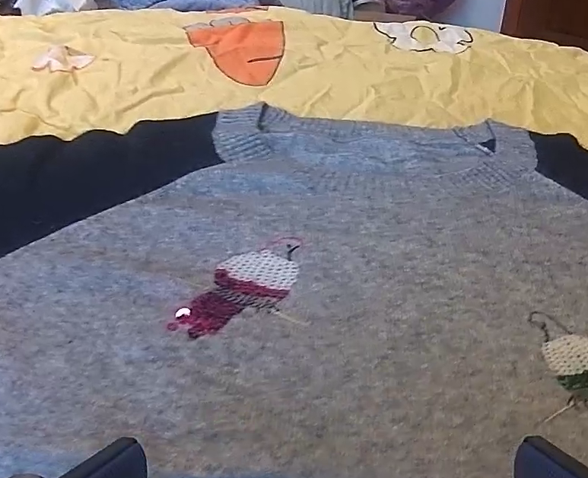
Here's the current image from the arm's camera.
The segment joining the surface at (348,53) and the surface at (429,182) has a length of 0.214 m.
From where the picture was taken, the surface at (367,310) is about 0.228 m away.
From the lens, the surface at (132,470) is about 0.120 m away.
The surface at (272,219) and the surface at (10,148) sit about 0.186 m from each other.
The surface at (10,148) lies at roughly 0.331 m from the camera.
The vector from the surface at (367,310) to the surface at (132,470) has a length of 0.130 m.
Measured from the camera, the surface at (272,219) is 0.282 m away.
